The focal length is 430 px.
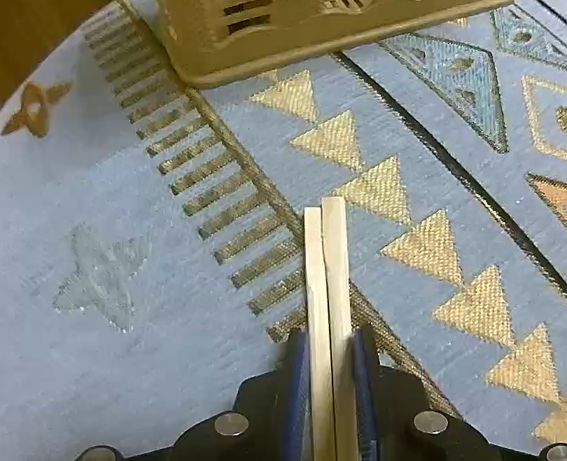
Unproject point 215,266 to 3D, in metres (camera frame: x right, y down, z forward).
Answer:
(-0.023, 0.012, 0.144)

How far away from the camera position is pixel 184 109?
17.2 centimetres

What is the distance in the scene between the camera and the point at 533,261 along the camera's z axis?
13.5 centimetres

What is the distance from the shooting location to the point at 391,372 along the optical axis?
93 mm

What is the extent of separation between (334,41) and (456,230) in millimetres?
97

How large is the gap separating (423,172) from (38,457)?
177mm

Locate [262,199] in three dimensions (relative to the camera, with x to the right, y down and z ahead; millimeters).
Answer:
(-7, -11, 152)

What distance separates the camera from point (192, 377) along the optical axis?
0.13 meters

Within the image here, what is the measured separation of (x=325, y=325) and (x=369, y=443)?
58 mm

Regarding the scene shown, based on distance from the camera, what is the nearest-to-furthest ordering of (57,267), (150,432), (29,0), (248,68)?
(150,432), (57,267), (248,68), (29,0)

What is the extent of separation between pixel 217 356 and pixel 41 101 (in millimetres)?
154

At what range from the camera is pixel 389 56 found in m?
0.18

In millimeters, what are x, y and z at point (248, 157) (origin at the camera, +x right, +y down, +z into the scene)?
(-13, -27, 160)

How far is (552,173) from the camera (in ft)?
0.48

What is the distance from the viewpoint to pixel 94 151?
16.9 cm

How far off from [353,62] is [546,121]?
0.09 meters

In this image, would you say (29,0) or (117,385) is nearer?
(117,385)

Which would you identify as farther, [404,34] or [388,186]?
[404,34]

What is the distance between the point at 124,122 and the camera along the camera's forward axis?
0.567 feet

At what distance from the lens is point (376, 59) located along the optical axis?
17.5 centimetres

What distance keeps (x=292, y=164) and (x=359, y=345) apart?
7.4 centimetres

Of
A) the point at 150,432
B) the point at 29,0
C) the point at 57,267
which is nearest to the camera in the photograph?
the point at 150,432

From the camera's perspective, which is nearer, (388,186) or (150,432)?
(150,432)
